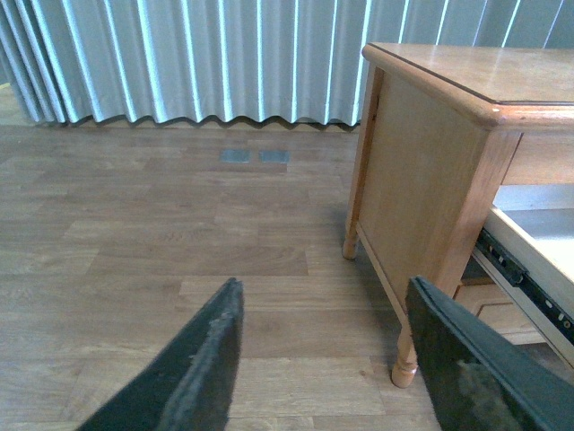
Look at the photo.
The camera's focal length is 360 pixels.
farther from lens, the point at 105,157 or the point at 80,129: the point at 80,129
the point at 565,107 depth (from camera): 0.35 m
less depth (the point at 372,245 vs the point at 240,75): the point at 372,245
